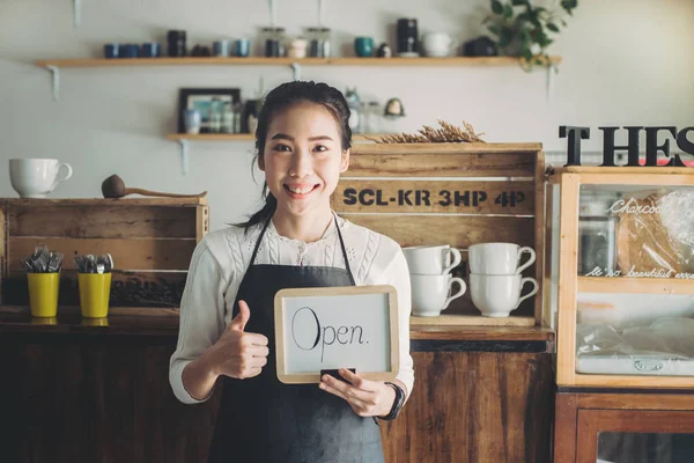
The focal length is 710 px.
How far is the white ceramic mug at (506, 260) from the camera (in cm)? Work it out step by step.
Endpoints: (468, 258), (535, 258)
Actual size ~ 18.4 cm
Size in pixels = 535 - 468 = 67 px
Depth = focal length * actual size / size in pixels = 710 * 18.4 / 67 = 195.0 cm
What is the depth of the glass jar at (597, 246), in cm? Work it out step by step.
Endpoints: (597, 217), (597, 275)
Actual size ~ 15.1 cm
Size in pixels = 275 - 217 = 58 px
Depth = focal length * actual size / size in pixels = 710 * 15.1 / 58 = 184.8 cm
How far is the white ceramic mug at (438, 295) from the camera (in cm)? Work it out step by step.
Endpoints: (411, 288), (466, 288)
Actual size ~ 15.3 cm
Size in pixels = 466 - 411 = 55 px
Depth = focal length * actual size / size in pixels = 710 * 15.3 / 55 = 197.5 cm
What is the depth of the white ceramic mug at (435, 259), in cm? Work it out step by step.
Endpoints: (406, 261), (461, 258)
Actual size ~ 15.0 cm
Size in pixels = sqrt((461 - 406)**2 + (261 - 258)**2) = 55 px
Depth = focal length * actual size / size in pixels = 710 * 15.0 / 55 = 193.6 cm
